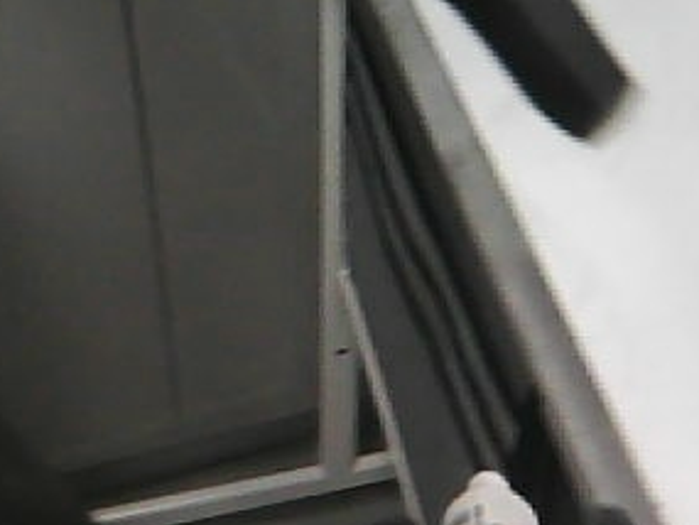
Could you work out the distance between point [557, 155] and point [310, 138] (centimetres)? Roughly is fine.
56 cm
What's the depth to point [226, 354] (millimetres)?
1172 mm
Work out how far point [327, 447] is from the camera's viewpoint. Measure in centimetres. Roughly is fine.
125 cm
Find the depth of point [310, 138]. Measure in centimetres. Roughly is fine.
99 cm
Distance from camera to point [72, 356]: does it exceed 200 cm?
nope
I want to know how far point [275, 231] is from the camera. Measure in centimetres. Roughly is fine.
106 cm
